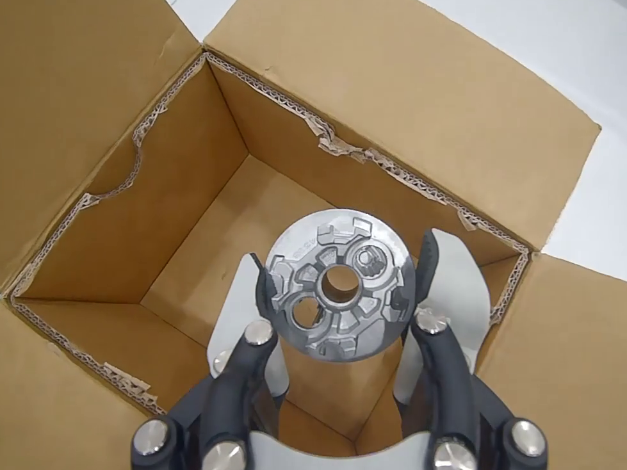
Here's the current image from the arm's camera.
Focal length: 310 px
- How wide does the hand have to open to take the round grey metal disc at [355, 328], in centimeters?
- About 5.0cm across.
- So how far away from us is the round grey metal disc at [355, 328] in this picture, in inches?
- 4.3in or so.
